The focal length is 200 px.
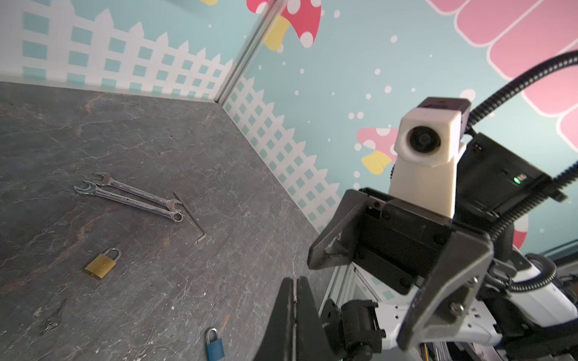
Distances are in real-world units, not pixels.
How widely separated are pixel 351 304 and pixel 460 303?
33.6 cm

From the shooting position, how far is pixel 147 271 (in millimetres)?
327

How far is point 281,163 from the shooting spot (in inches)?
30.66

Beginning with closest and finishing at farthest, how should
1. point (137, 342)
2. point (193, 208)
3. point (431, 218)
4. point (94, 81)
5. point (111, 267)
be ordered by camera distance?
point (431, 218), point (137, 342), point (111, 267), point (193, 208), point (94, 81)

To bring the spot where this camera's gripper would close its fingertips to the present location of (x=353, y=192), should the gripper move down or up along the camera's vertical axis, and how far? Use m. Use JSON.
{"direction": "up", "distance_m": 0.036}

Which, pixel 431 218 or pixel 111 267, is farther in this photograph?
pixel 111 267

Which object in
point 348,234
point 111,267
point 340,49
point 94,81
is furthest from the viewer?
point 340,49

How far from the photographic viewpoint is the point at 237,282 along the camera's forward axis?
0.414 meters

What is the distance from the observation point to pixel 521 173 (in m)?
0.168

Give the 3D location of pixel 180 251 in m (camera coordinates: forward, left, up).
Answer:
(0.378, 0.210, -0.136)

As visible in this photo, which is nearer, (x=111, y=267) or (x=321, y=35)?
(x=111, y=267)

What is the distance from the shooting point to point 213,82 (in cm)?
75.0

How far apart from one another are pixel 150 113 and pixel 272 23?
1.550 ft

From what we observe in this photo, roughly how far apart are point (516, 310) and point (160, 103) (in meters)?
0.855

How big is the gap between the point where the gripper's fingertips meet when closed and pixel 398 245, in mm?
119

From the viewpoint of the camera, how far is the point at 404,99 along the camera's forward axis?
1.841 feet

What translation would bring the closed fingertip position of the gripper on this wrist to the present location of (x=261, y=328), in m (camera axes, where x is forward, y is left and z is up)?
(0.299, 0.060, -0.229)

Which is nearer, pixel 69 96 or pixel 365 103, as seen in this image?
pixel 69 96

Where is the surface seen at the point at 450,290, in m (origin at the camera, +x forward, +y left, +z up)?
(0.111, -0.087, -0.060)

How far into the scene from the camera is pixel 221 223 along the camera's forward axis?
18.66 inches

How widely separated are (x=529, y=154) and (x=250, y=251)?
69.2 cm

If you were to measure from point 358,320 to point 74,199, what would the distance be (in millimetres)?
533

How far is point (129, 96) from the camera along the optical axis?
0.514m

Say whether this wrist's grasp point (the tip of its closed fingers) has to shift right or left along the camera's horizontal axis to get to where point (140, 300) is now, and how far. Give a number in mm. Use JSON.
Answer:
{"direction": "left", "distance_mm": 227}

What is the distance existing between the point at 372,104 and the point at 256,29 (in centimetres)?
45.8

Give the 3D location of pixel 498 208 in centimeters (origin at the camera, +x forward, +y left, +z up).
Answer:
(18.1, -18.4, -2.9)

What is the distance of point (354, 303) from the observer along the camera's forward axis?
41.8cm
